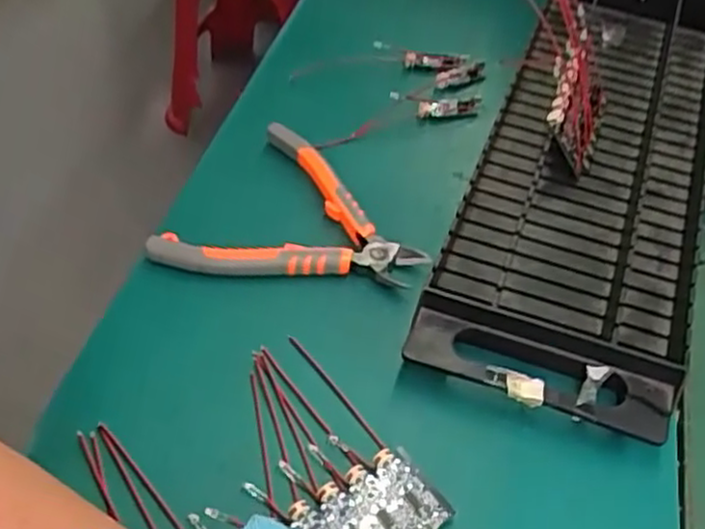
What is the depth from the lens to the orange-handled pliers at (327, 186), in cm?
43.2
